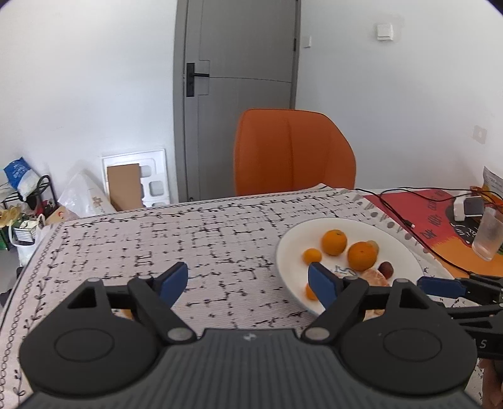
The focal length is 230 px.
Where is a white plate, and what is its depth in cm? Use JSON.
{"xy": [304, 236], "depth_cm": 32.6}
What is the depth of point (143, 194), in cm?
155.8
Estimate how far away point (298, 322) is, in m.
0.229
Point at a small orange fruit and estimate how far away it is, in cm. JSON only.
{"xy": [311, 254], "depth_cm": 29.9}
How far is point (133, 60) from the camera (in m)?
1.139
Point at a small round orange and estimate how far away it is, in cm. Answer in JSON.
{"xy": [334, 240], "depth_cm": 31.2}
